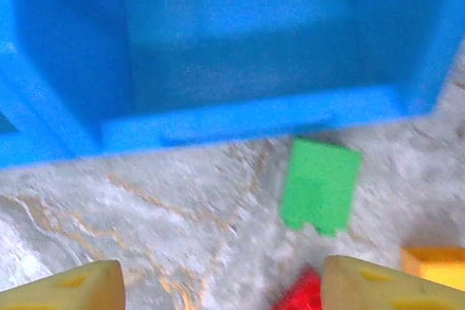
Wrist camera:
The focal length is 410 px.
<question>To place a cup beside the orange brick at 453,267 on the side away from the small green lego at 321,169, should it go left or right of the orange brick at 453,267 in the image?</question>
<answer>right</answer>
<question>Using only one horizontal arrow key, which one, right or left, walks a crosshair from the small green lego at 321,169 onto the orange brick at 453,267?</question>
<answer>right</answer>
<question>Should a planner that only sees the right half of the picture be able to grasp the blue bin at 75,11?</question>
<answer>no</answer>
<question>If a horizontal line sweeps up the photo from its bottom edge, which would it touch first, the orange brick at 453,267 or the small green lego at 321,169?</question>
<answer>the orange brick</answer>
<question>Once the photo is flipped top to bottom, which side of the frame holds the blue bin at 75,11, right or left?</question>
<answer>left</answer>
